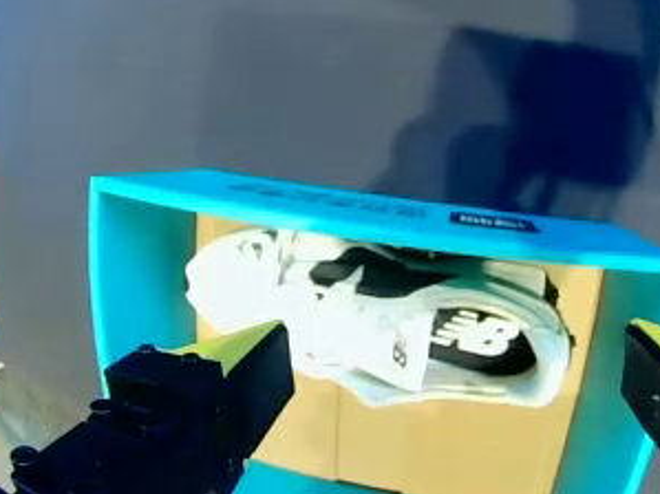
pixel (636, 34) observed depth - 11.4 inches
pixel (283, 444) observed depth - 17.5 inches
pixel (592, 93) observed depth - 12.2 inches
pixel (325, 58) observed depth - 14.4 inches
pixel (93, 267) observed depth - 11.8 inches
